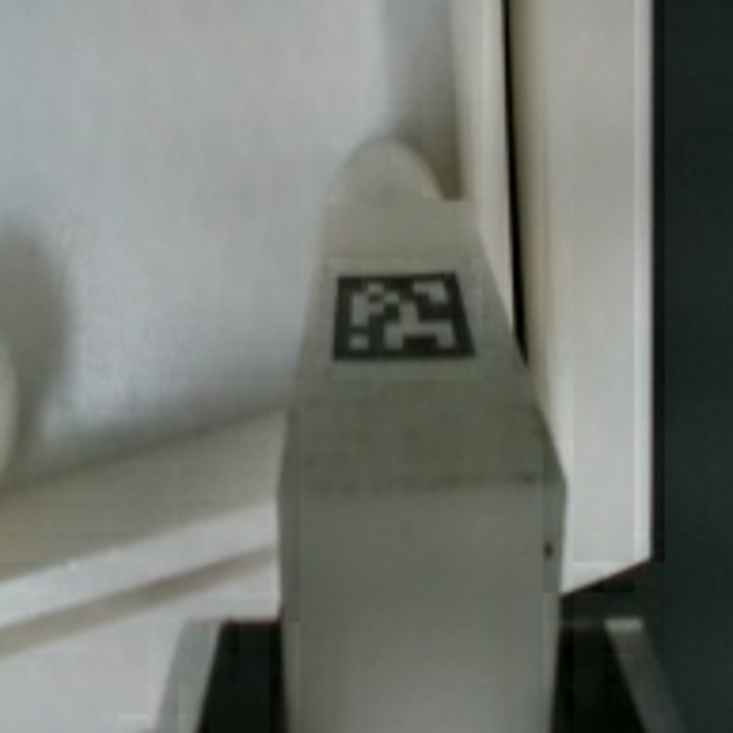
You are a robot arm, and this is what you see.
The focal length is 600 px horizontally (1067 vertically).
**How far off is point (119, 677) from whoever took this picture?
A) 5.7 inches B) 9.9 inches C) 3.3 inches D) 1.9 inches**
A

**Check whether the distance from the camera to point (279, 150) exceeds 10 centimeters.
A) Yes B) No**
A

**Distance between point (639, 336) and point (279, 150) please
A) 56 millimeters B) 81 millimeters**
B

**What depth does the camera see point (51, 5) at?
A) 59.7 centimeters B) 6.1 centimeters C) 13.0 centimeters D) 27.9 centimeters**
C

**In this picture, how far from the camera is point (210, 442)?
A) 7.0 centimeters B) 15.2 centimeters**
B

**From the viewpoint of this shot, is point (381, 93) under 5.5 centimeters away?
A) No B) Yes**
A

